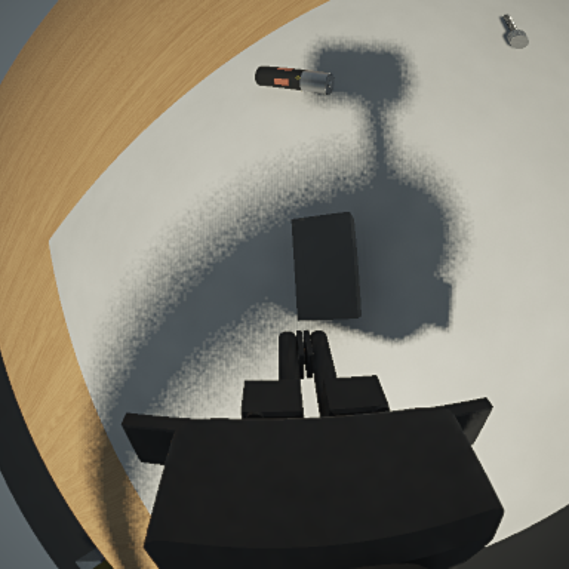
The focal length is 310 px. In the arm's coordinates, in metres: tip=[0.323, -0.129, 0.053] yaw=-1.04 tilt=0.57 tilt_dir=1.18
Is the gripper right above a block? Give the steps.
Block: pixel (326, 267)
Going straight down, the gripper lands at: (318, 333)
Gap right in the image ≈ 0.008 m
Gap up in the image ≈ 0.034 m
Image right, in the arm's axes = (cos(yaw), sin(yaw)) = (cos(-1.04), sin(-1.04)) = (0.506, -0.862)
Image up, in the arm's axes = (-sin(yaw), cos(yaw)) = (0.862, 0.506)
Move = gap right × image right + gap up × image up = 0.008 × (0.506, -0.862) + 0.034 × (0.862, 0.506) = (0.033, 0.010) m
Goal = tip + move = (0.323, -0.129) + (0.033, 0.010) = (0.356, -0.119) m
Distance to move = √(0.033² + 0.010²) = 0.034 m
Lined up (within 0.02 m)? 0.034 ≥ 0.02, so no
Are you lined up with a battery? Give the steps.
Battery: pixel (295, 79)
Going straight down, the gripper lands at: (318, 333)
Gap right in the image ≈ -0.006 m
Gap up in the image ≈ 0.150 m
Image right, in the arm's axes = (cos(yaw), sin(yaw)) = (cos(-1.04), sin(-1.04)) = (0.506, -0.862)
Image up, in the arm's axes = (-sin(yaw), cos(yaw)) = (0.862, 0.506)
Move = gap right × image right + gap up × image up = -0.006 × (0.506, -0.862) + 0.150 × (0.862, 0.506) = (0.126, 0.081) m
Goal = tip + move = (0.323, -0.129) + (0.126, 0.081) = (0.449, -0.048) m
Distance to move = √(0.126² + 0.081²) = 0.150 m
Lined up (within 0.02 m)? 0.150 ≥ 0.02, so no
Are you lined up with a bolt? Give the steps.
Bolt: pixel (516, 36)
Going straight down, the gripper lands at: (318, 333)
Gap right in the image ≈ 0.140 m
Gap up in the image ≈ 0.176 m
Image right, in the arm's axes = (cos(yaw), sin(yaw)) = (cos(-1.04), sin(-1.04)) = (0.506, -0.862)
Image up, in the arm's axes = (-sin(yaw), cos(yaw)) = (0.862, 0.506)
Move = gap right × image right + gap up × image up = 0.140 × (0.506, -0.862) + 0.176 × (0.862, 0.506) = (0.223, -0.032) m
Goal = tip + move = (0.323, -0.129) + (0.223, -0.032) = (0.546, -0.161) m
Distance to move = √(0.223² + (-0.032)²) = 0.225 m
Lined up (within 0.02 m)? 0.225 ≥ 0.02, so no
